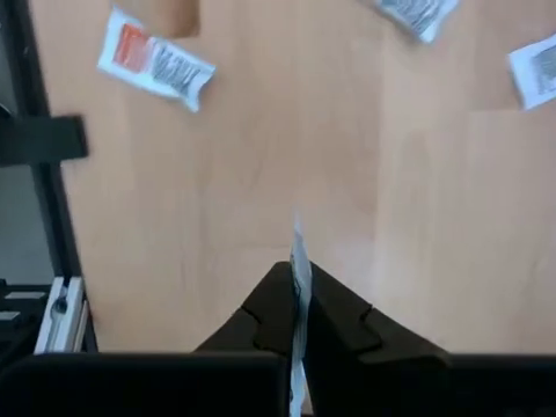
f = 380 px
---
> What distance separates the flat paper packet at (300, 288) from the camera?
86 mm or so.
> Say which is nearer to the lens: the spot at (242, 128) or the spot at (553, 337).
The spot at (242, 128) is nearer.
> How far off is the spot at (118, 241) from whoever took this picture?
The camera is 226 mm from the spot at (118, 241).
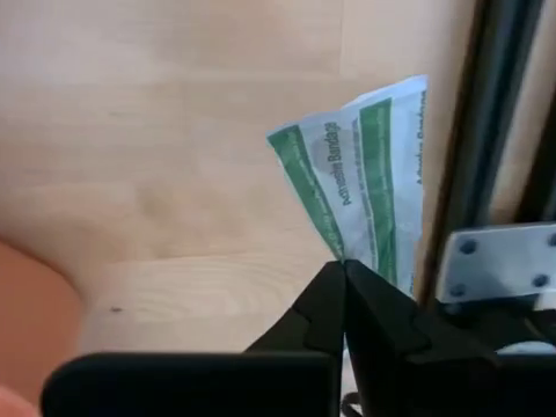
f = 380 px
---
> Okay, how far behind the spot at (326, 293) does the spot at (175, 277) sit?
I'd say 139 mm.
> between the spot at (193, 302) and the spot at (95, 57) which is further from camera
The spot at (193, 302), it's more distant.
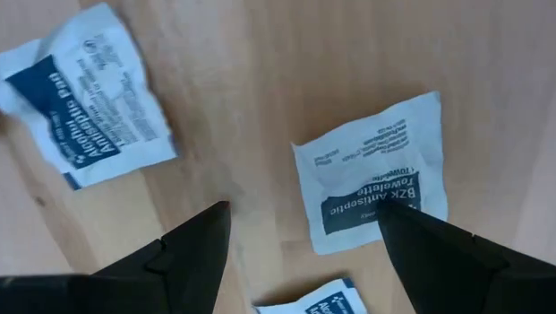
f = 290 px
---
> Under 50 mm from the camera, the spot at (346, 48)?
no
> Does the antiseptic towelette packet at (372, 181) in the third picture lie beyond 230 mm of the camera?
no
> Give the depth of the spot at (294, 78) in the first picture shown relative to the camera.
Maybe 199 mm.
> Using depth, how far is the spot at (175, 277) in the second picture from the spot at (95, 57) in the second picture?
The distance is about 119 mm.
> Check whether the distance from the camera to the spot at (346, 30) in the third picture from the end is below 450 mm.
yes
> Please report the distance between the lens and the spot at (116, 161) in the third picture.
Its depth is about 95 mm.
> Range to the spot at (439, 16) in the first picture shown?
Looks like 190 mm.
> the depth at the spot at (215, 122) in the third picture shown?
Close to 90 mm.
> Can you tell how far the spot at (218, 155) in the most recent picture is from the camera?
It's about 94 mm away.
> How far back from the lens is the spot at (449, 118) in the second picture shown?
About 185 mm.
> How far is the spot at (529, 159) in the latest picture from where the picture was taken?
I'd say 93 mm.
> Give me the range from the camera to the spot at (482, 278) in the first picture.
Approximately 232 mm.
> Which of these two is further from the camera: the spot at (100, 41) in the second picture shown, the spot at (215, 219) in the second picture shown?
It's the spot at (215, 219) in the second picture shown.
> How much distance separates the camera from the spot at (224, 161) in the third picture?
Close to 95 mm.
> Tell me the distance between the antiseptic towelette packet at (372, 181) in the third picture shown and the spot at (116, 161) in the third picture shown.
The distance is about 85 mm.
